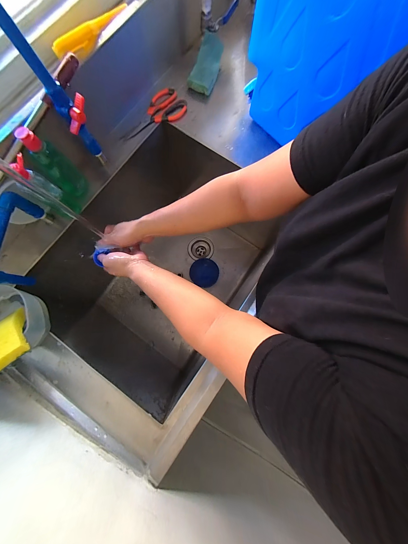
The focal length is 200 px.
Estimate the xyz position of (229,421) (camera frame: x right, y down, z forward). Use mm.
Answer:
(98, 584, 772)

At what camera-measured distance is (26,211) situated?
0.428 metres

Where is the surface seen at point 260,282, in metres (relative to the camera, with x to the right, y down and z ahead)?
(0.104, 0.019, 0.366)

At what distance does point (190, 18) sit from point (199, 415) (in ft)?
3.212

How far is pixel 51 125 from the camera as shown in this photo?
1.380 ft

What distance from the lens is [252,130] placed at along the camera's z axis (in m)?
0.546

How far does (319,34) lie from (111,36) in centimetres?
41.1

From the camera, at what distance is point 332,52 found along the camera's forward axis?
313 millimetres

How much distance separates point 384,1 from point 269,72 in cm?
20.3

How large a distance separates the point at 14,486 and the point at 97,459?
0.127 m

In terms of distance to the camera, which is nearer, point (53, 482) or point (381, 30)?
point (381, 30)

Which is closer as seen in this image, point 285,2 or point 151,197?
point 285,2

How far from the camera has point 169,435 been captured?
405 millimetres

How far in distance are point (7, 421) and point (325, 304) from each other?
533 millimetres

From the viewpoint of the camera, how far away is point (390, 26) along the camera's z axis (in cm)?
25.5

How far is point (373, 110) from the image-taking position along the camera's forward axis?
174mm

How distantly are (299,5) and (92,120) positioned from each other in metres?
0.450

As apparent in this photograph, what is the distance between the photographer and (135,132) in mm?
542

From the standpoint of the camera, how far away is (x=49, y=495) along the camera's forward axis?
0.913 ft

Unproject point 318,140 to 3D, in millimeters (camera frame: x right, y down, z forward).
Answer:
(124, -142, 214)

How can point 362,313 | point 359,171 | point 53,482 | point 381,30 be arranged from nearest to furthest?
point 362,313 < point 359,171 < point 381,30 < point 53,482

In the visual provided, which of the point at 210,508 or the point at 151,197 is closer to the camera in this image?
the point at 210,508

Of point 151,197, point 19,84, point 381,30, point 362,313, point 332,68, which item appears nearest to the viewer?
point 362,313
